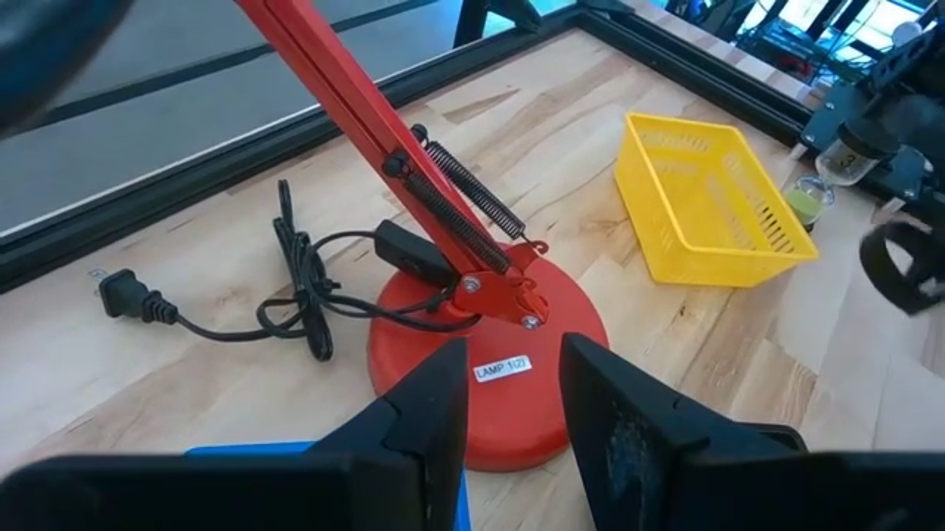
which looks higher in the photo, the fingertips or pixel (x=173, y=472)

the fingertips

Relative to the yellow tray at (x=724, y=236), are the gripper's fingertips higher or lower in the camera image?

lower

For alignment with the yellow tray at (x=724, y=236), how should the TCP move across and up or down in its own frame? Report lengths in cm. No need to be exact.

21 centimeters to the right; 6 centimeters down

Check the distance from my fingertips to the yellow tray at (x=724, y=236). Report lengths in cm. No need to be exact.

37 centimeters

